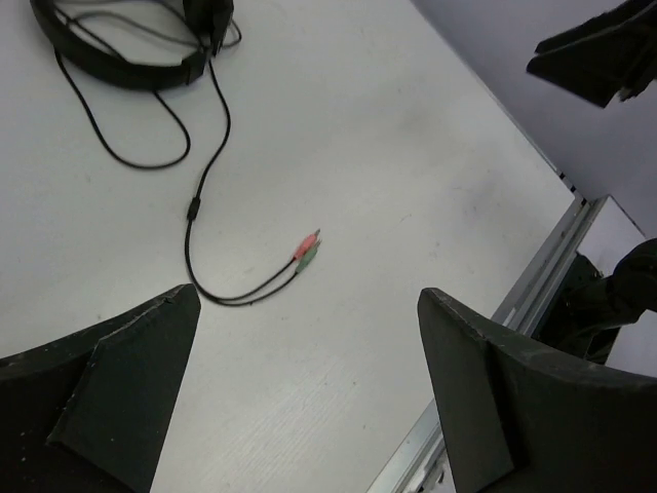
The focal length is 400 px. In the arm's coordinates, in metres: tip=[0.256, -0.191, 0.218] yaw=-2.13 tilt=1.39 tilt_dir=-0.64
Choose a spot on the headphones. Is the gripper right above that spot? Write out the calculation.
Headphones: at (208, 17)
Spot straight below the gripper: (203, 382)
Gap right in the picture ≈ -0.054 m
Gap up in the picture ≈ 0.343 m
Picture right, in the arm's axes = (cos(yaw), sin(yaw)) = (cos(-2.13), sin(-2.13)) = (-0.531, -0.848)
Picture up, in the arm's axes = (-sin(yaw), cos(yaw)) = (0.848, -0.531)
Move = gap right * picture right + gap up * picture up = -0.054 * (-0.531, -0.848) + 0.343 * (0.848, -0.531) = (0.320, -0.136) m
New position = tip + move = (0.256, -0.191) + (0.320, -0.136) = (0.576, -0.327) m
Distance to move = sqrt(0.320^2 + (-0.136)^2) = 0.348 m
Lined up (within 0.02 m)? 0.348 >= 0.02, so no
